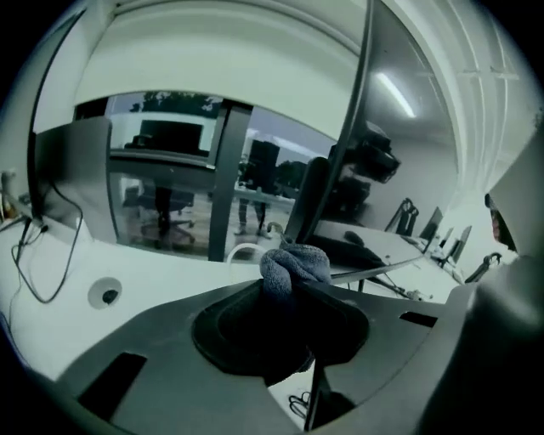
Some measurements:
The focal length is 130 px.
### Give the pixel coordinates of a bunched grey cloth. Format: JSON
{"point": [293, 264]}

### Need to know the nearer one: the surface at (214, 158) or the surface at (300, 262). Format: JSON
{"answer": "surface at (300, 262)"}

